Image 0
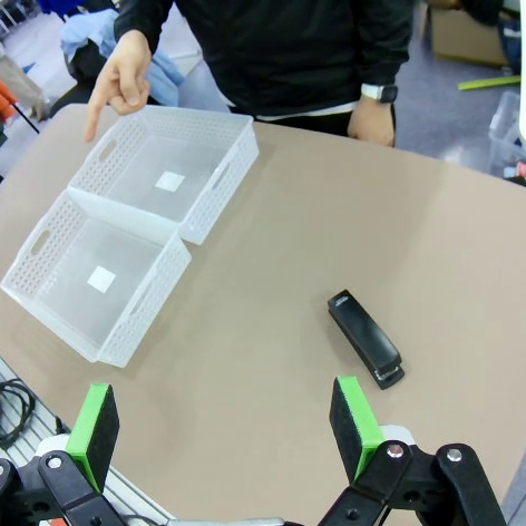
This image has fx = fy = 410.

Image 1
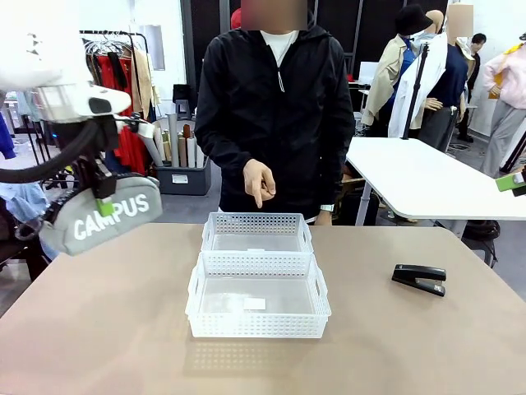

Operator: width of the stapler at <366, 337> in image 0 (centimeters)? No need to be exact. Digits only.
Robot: 3
